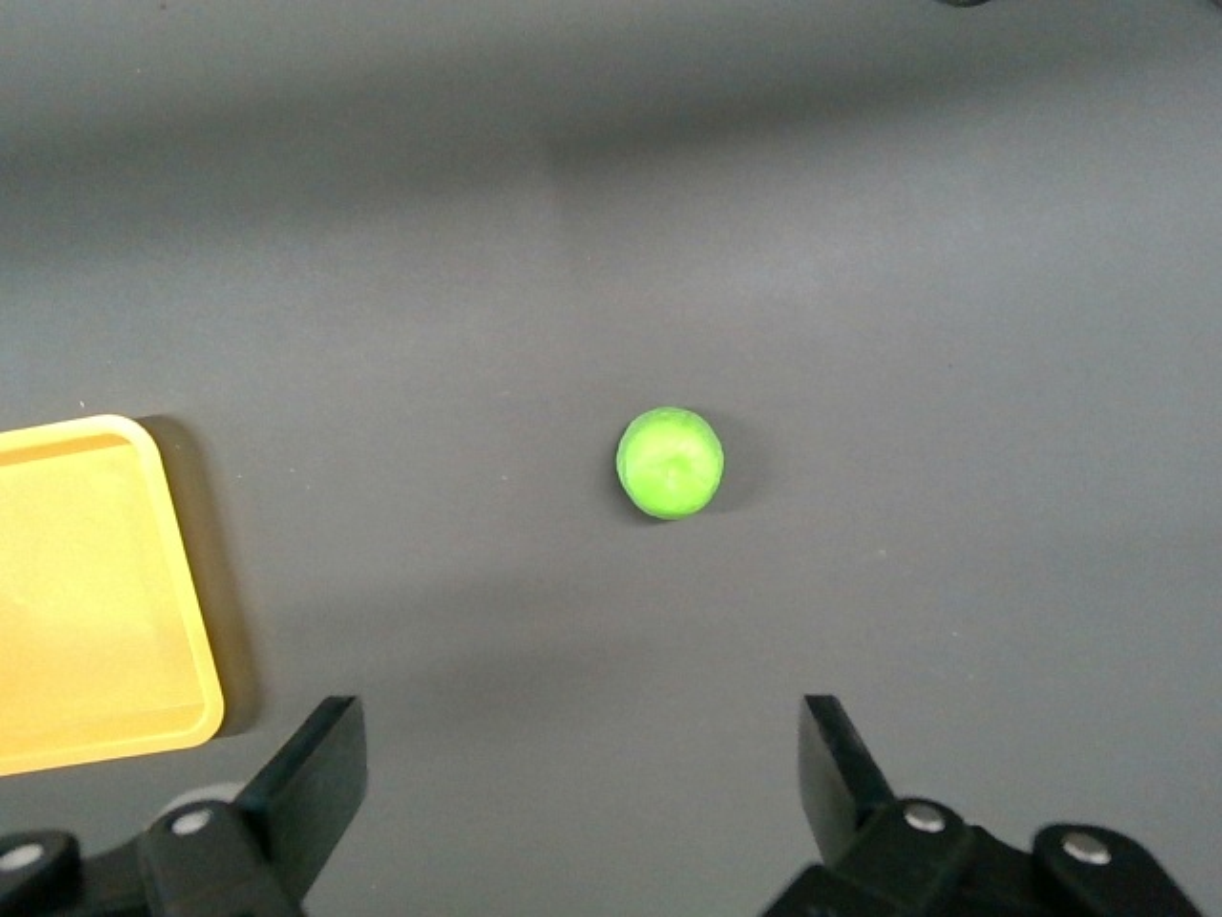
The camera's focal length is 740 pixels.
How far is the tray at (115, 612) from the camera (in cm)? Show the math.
Actual span ≈ 26.8 cm
Edges: (65, 423), (116, 757)
Span in the image = sqrt((116 - 65)^2 + (757 - 423)^2) = 338 px
Depth = focal length * actual span / span in the image = 740 * 26.8 / 338 = 58.7 cm
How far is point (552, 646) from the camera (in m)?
0.58
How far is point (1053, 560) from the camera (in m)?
0.56
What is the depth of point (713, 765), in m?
0.59
